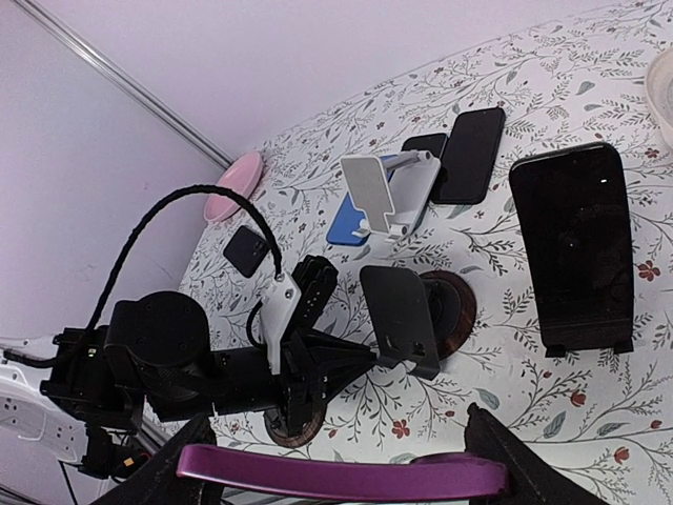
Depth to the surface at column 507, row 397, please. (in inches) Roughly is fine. Roughly 10 in.
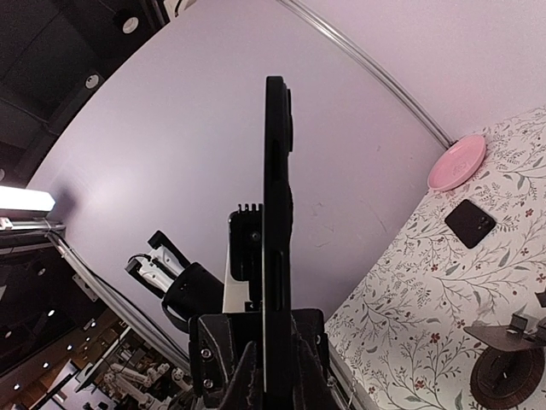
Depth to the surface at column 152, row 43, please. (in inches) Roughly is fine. Roughly 30 in.
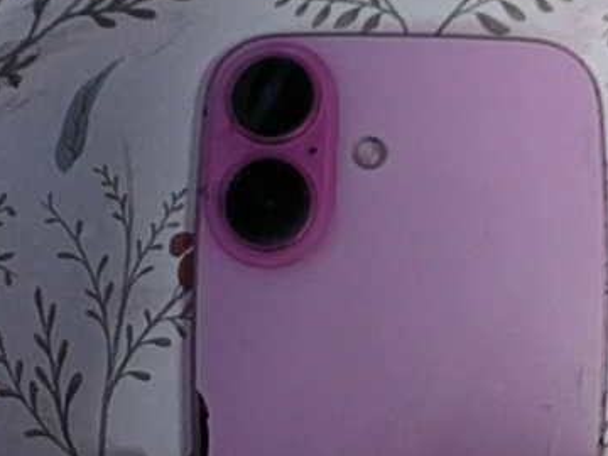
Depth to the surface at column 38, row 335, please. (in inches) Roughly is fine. Roughly 4 in.
